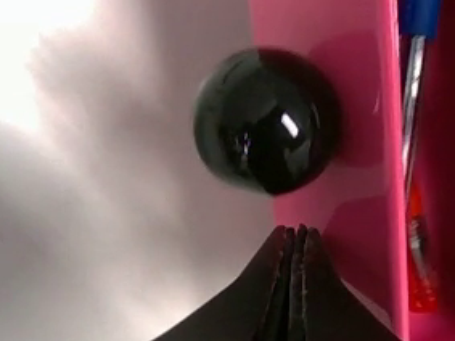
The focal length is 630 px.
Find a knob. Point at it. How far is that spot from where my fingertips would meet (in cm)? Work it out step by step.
Where the fingertips would meet: at (295, 240), depth: about 14.9 cm
Knob: at (266, 124), depth: about 11.9 cm
Forward = object depth - fingertip depth = 11.9 - 14.9 = -3.0 cm
Right of the fingertips: about -0.4 cm
Down from the fingertips: about -2.5 cm
Straight-line distance = sqrt(forward^2 + right^2 + down^2) = sqrt((-3.0)^2 + (-0.4)^2 + (-2.5)^2) = 3.9 cm
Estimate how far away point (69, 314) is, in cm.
21.4
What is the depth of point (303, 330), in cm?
8.9
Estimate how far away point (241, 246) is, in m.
0.25
